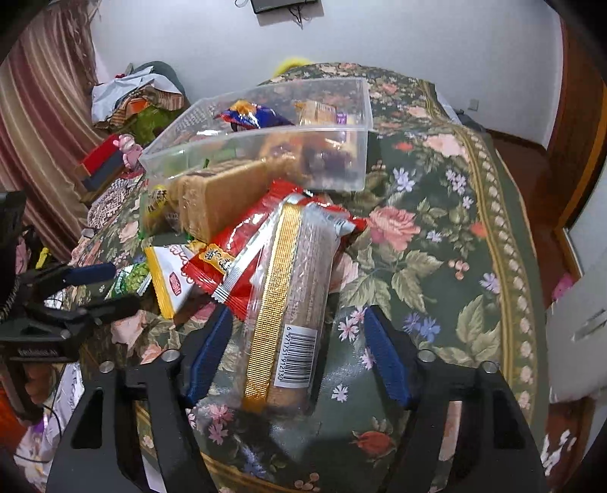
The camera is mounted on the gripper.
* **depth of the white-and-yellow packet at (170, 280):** 15.6 centimeters.
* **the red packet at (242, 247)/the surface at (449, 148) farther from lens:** The surface at (449, 148).
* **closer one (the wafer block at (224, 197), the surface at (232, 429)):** The surface at (232, 429).
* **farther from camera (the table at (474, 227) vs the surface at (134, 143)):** The surface at (134, 143).
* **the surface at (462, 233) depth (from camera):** 16.5 centimeters.
